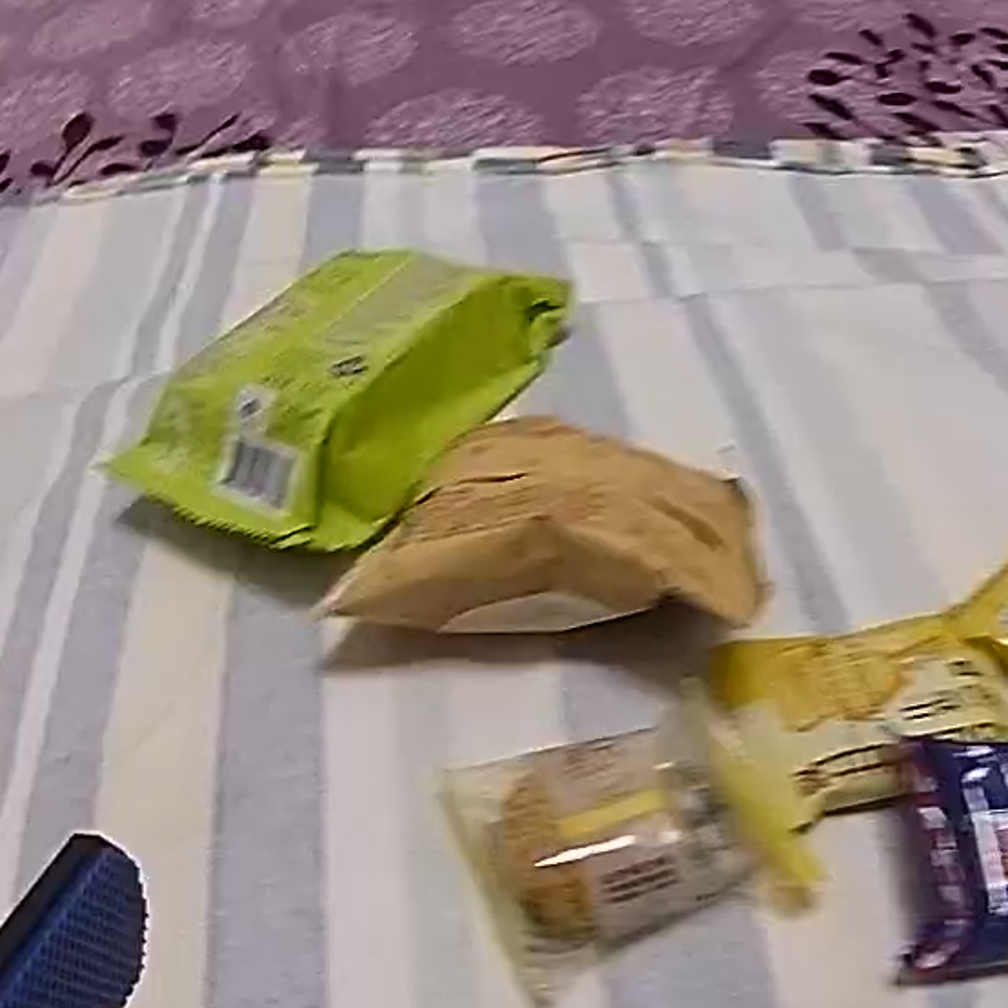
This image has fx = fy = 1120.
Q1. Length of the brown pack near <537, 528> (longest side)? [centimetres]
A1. I'd say 8.4 cm.

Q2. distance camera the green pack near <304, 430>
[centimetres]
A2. Approximately 29.2 cm.

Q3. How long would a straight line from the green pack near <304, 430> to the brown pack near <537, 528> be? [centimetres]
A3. 8.1 cm

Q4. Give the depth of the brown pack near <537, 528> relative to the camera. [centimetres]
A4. Maybe 25.1 cm.

